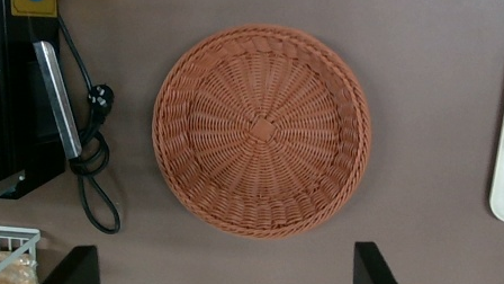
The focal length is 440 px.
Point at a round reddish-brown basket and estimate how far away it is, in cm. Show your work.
Position in the image: (261, 117)
Edges: (153, 131), (370, 131)
Span in pixels = 370 − 153 = 217 px
Actual span ≈ 29.0 cm
Distance from the camera = focal length × actual span / span in pixels = 440 × 29.0 / 217 = 58.8 cm
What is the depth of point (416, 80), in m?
0.613
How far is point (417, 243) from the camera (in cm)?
65.4
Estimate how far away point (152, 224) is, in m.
0.673
